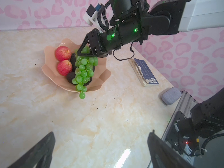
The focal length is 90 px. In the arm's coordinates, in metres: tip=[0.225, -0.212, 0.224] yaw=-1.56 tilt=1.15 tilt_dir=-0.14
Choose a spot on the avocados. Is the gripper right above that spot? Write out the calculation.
Avocados: pixel (70, 77)
Spot straight below the gripper: (74, 153)
Error right in the picture ≈ -0.052 m
Error up in the picture ≈ 0.201 m
Picture right, in the arm's axes = (cos(yaw), sin(yaw)) = (cos(-1.56), sin(-1.56)) = (0.011, -1.000)
Picture up, in the arm's axes = (-sin(yaw), cos(yaw)) = (1.000, 0.011)
Move = error right × picture right + error up × picture up = -0.052 × (0.011, -1.000) + 0.201 × (1.000, 0.011) = (0.200, 0.054) m
Goal = tip + move = (0.225, -0.212) + (0.200, 0.054) = (0.425, -0.158) m
Length of the move = √(0.200² + 0.054²) = 0.207 m
Lined up (within 0.02 m)? 0.207 ≥ 0.02, so no
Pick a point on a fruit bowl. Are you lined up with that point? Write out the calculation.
Fruit bowl: pixel (48, 50)
Spot straight below the gripper: (74, 153)
Error right in the picture ≈ -0.142 m
Error up in the picture ≈ 0.283 m
Picture right, in the arm's axes = (cos(yaw), sin(yaw)) = (cos(-1.56), sin(-1.56)) = (0.011, -1.000)
Picture up, in the arm's axes = (-sin(yaw), cos(yaw)) = (1.000, 0.011)
Move = error right × picture right + error up × picture up = -0.142 × (0.011, -1.000) + 0.283 × (1.000, 0.011) = (0.281, 0.145) m
Goal = tip + move = (0.225, -0.212) + (0.281, 0.145) = (0.506, -0.067) m
Length of the move = √(0.281² + 0.145²) = 0.316 m
Lined up (within 0.02 m)? 0.316 ≥ 0.02, so no
